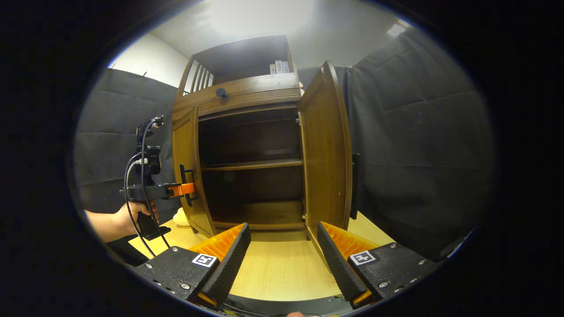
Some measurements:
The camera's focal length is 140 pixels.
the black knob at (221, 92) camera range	41.1cm
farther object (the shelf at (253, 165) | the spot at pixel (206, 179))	the spot at pixel (206, 179)
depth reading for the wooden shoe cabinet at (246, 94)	44.8cm
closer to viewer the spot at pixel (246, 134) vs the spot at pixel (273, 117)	the spot at pixel (273, 117)
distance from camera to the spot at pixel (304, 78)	114.5cm
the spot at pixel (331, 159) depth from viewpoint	24.3cm
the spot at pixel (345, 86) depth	104.5cm
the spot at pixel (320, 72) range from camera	21.2cm
